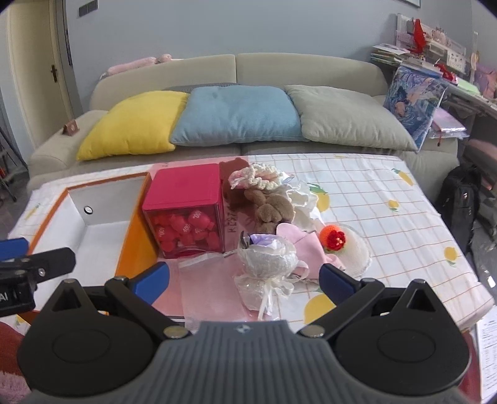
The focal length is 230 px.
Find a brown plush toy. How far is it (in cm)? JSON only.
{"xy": [275, 209], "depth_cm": 33.4}
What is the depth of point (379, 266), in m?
0.360
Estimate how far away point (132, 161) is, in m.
0.709
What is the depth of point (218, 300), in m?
0.337
